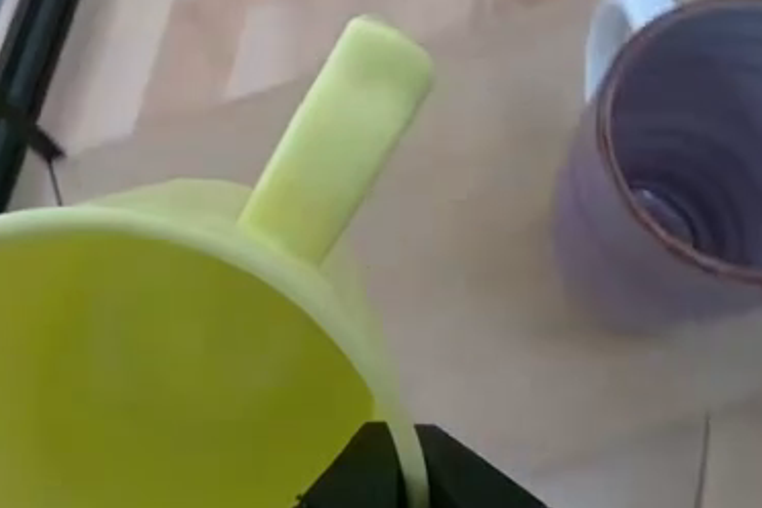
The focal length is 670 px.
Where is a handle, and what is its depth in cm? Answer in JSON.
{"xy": [367, 91], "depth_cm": 9.1}
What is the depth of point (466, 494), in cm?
7.7
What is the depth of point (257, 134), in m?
0.30
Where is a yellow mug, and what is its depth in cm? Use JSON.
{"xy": [91, 382], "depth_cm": 14.8}
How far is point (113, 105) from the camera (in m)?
0.35
